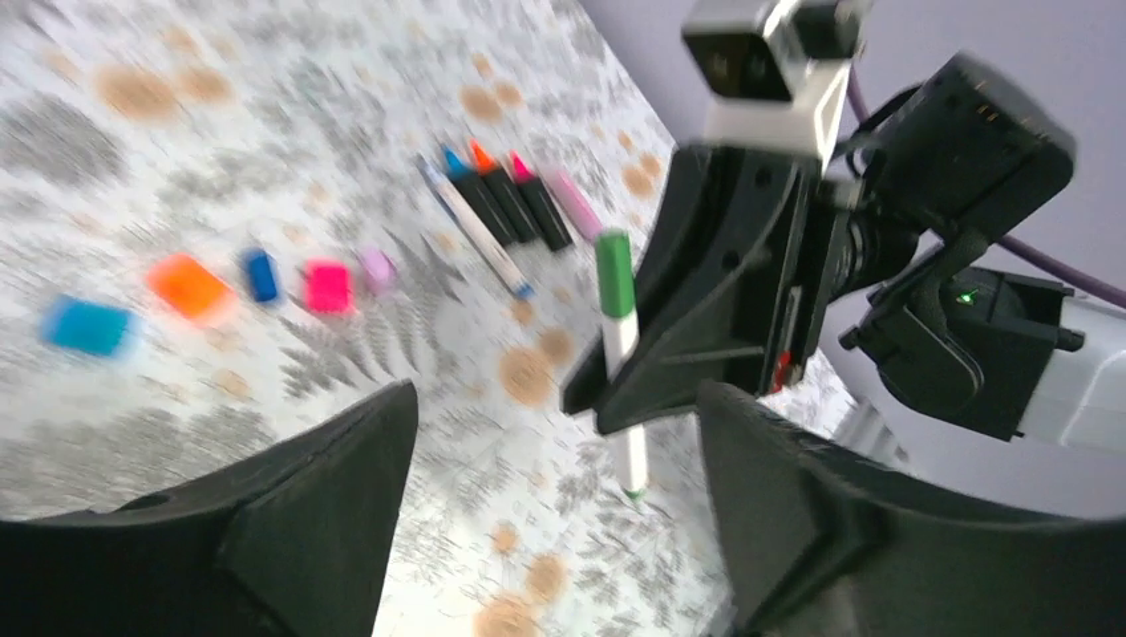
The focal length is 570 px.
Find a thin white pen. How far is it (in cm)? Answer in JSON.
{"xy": [448, 195], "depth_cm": 44.8}
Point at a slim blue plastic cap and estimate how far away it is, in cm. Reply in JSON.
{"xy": [88, 325], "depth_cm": 29.1}
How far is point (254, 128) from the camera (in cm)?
39.6
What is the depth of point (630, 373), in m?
0.210
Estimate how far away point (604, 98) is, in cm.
63.9
